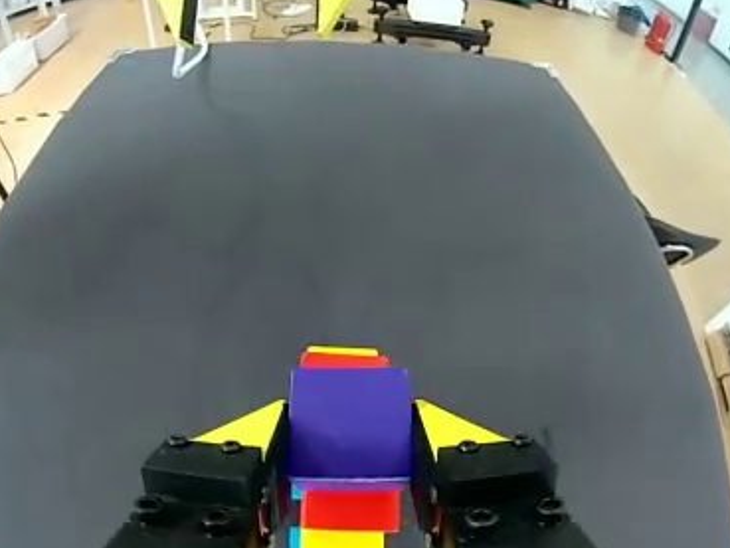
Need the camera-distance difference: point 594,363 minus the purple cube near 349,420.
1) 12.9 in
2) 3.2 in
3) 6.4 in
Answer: 3
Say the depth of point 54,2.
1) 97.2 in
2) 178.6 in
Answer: 1
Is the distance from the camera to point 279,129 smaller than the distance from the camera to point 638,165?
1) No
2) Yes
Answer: 2
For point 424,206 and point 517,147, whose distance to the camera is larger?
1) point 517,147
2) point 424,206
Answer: 1
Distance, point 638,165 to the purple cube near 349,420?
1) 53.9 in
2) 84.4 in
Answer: 2
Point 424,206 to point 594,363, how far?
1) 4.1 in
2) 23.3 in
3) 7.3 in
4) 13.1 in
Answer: 3
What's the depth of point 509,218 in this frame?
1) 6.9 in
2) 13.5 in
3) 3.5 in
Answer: 2
